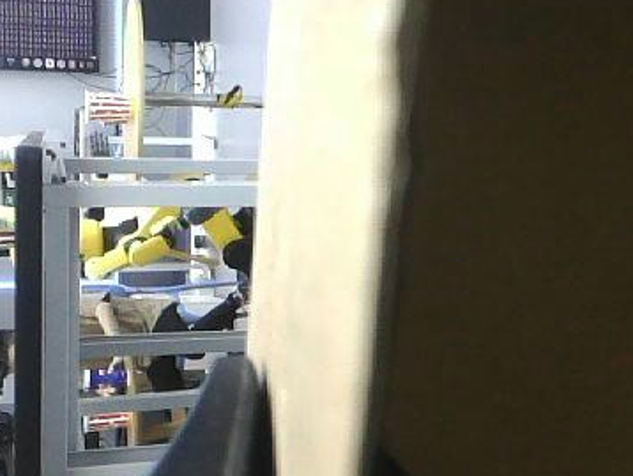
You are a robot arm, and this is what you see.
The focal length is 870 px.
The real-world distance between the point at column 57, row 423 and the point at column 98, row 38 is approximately 4.4 m.
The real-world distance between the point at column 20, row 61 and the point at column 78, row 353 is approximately 4.3 m.
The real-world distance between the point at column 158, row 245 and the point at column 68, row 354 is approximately 1.8 m.
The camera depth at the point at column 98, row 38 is 5.6 m.
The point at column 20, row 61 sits 5.5 m from the camera.
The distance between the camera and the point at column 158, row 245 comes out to 3.5 m.
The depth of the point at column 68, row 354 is 1.7 m.
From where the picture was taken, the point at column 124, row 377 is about 3.9 m away.
